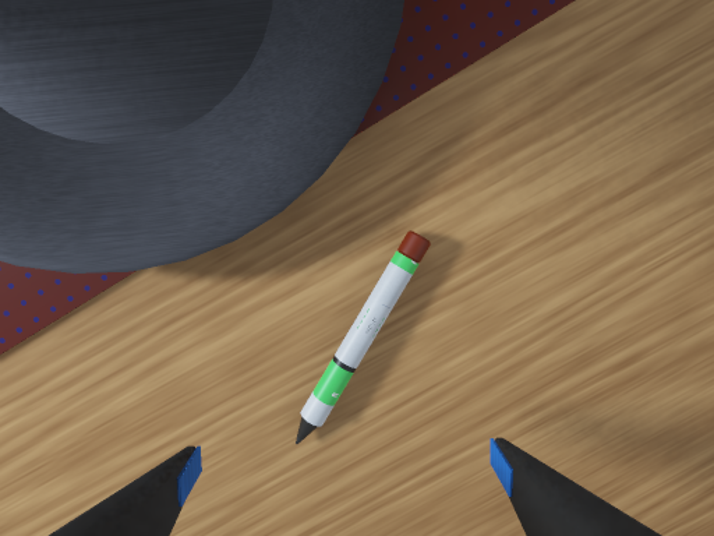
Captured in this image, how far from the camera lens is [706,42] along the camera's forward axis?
199mm

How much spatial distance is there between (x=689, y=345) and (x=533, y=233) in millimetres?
97

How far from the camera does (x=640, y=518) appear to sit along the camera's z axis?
0.23 meters

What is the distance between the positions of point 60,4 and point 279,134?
0.319 ft

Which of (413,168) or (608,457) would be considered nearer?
(413,168)

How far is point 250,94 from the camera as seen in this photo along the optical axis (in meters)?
0.18

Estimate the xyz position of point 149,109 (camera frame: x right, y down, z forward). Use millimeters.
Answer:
(-83, -63, 181)

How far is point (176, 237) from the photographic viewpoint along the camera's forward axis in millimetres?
172

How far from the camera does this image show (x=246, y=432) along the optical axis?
0.683 feet

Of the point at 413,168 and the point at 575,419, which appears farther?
the point at 575,419

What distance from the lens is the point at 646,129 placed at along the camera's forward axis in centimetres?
20.3

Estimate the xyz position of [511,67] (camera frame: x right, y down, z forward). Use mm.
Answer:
(66, -86, 195)

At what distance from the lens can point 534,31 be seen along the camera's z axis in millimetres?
194

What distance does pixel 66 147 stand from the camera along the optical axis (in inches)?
7.07

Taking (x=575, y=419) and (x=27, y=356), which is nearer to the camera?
(x=27, y=356)

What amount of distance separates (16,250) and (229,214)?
7.9 centimetres

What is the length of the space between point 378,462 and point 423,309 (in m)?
0.08
